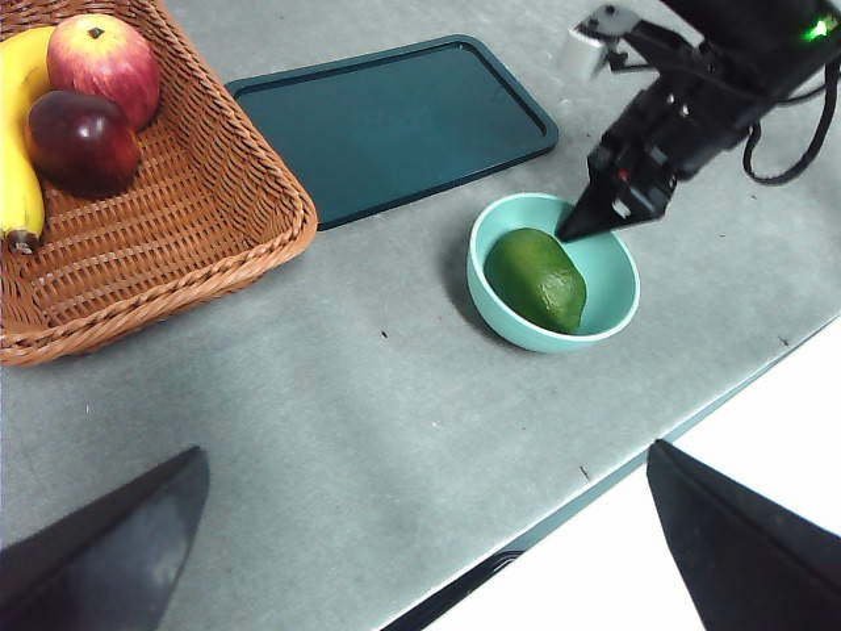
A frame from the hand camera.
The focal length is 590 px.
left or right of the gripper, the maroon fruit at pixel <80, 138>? I'd say left.
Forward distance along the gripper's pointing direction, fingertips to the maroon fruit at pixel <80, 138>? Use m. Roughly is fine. 0.27 m.
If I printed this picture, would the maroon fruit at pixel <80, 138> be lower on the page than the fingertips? No.
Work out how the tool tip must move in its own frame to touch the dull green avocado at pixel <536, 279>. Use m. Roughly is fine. Shift 0.07 m right, 0.05 m down and 0.28 m forward.
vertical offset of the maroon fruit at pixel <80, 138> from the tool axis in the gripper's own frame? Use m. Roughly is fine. In the gripper's own frame, the vertical correction needed to align with the maroon fruit at pixel <80, 138> is 0.04 m up.
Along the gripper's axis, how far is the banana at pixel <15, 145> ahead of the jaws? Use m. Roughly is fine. Around 0.28 m to go.
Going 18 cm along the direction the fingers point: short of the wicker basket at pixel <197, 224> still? Yes.
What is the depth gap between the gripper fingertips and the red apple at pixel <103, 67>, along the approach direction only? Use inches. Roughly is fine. About 12 in along the axis.
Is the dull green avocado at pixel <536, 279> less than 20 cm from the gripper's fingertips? No.
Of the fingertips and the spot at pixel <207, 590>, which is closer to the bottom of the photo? The spot at pixel <207, 590> is nearer the bottom of the photo than the fingertips.
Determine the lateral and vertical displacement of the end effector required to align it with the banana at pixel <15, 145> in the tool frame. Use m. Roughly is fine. The alignment correction needed for the banana at pixel <15, 145> in the tool frame is 0.26 m left and 0.04 m up.
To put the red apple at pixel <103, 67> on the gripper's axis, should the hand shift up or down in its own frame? For pointing at the red apple at pixel <103, 67>, the required vertical shift in the tool frame is up.
